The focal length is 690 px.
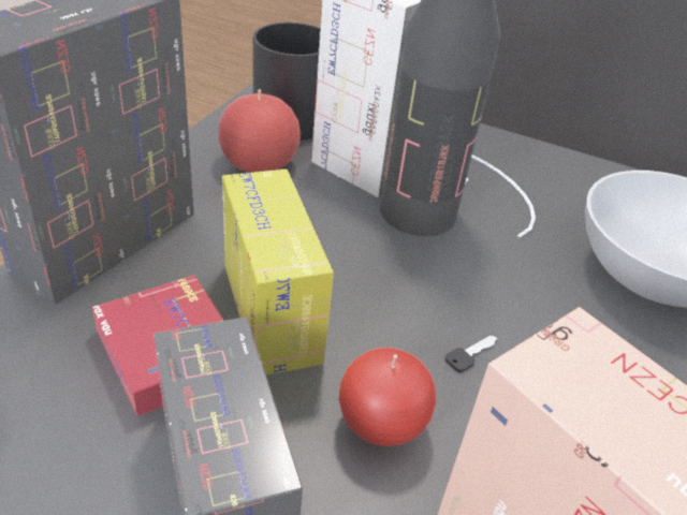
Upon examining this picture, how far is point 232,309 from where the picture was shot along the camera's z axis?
55.1 centimetres

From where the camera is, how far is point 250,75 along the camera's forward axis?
2713 mm

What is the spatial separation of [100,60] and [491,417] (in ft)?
1.159

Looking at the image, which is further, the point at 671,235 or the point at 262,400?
the point at 671,235

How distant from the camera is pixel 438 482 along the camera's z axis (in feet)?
1.469

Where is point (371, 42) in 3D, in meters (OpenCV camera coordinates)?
(0.025, -0.189, 0.603)

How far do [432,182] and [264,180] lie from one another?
0.160 metres

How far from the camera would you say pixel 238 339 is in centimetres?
42.3

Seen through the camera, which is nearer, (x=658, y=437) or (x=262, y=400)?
(x=658, y=437)

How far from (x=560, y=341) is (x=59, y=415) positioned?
0.333 metres

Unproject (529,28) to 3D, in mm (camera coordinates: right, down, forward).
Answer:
(272, -334, 999)

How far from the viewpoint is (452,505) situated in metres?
0.366

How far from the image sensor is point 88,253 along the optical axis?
0.544 m

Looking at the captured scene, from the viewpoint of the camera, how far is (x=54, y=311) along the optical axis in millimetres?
532

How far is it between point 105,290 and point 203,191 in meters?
0.157

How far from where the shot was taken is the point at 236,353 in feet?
1.359
